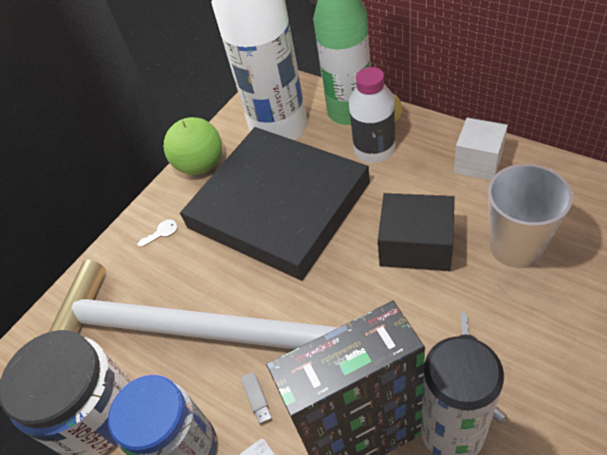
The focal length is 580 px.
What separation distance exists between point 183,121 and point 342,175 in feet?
0.647

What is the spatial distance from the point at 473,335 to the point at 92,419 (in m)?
0.347

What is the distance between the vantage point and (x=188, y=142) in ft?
2.225

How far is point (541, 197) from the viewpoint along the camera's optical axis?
0.567m

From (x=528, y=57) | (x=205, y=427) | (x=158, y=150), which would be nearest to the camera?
(x=205, y=427)

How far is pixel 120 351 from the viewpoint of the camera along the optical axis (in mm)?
593

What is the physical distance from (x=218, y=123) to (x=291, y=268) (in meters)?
0.274

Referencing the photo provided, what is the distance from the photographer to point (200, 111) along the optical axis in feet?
7.095

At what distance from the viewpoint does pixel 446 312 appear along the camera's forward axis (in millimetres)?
567

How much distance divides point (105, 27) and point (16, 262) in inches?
17.28

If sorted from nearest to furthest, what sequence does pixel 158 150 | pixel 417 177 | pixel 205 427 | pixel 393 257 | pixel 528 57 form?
pixel 205 427 → pixel 393 257 → pixel 417 177 → pixel 528 57 → pixel 158 150

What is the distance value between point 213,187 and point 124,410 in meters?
0.293

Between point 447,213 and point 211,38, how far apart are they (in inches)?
81.92

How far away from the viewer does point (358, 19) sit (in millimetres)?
633

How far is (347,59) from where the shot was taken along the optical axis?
2.172 ft

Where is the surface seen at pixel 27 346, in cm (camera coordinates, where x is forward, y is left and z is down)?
(49.9, 23.6, 10.2)

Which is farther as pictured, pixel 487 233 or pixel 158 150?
pixel 158 150

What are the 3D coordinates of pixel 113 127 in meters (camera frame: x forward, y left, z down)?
(1.102, 0.360, -0.189)

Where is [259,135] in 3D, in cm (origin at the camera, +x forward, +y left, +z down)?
(71.1, 5.4, -11.3)

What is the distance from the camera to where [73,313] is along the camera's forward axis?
60.1 centimetres

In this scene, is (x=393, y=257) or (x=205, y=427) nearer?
(x=205, y=427)

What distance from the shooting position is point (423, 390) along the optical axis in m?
0.418

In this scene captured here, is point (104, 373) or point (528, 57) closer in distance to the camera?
point (104, 373)
